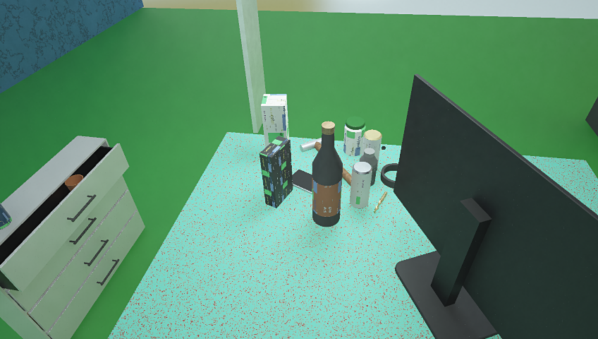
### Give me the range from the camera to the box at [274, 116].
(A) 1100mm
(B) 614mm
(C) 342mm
A

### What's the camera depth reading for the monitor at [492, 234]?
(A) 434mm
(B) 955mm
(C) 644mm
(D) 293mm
C

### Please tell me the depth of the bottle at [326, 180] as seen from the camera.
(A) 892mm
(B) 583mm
A

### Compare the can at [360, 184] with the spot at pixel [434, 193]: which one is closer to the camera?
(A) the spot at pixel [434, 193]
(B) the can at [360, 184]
A

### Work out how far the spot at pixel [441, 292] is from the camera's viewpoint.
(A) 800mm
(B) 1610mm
A

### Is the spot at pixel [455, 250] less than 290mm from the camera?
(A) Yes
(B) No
B

